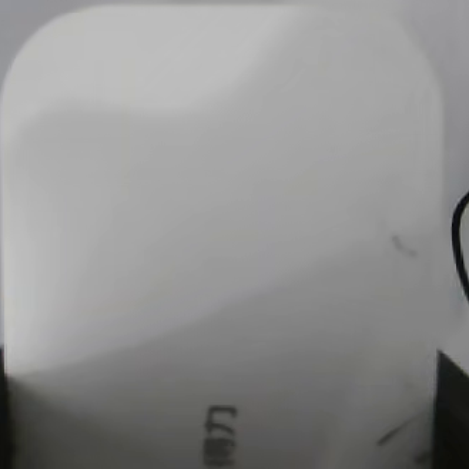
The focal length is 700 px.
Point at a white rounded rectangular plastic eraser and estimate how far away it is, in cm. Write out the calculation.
Position in the image: (223, 171)
Edge pixels: (4, 306), (435, 306)
Size in the image = 435 - 4 = 431 px
Real size ≈ 6.0 cm
Depth = focal length * real size / size in the image = 700 * 6.0 / 431 = 9.7 cm
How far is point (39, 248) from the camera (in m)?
0.10
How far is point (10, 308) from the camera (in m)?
0.10
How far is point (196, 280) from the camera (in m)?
0.10
